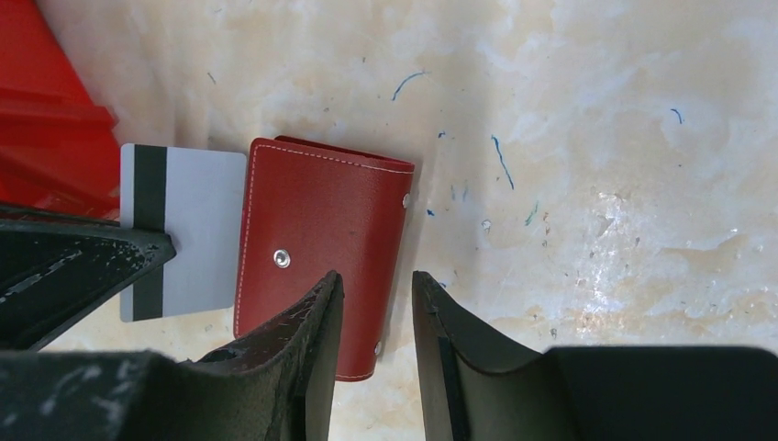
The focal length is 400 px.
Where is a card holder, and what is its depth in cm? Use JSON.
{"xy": [327, 192], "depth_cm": 17.5}
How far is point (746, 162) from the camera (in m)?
0.147
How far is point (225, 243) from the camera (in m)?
0.202
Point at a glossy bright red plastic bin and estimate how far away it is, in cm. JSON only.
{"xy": [58, 142], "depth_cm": 19.1}
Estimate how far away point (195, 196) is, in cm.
19.0
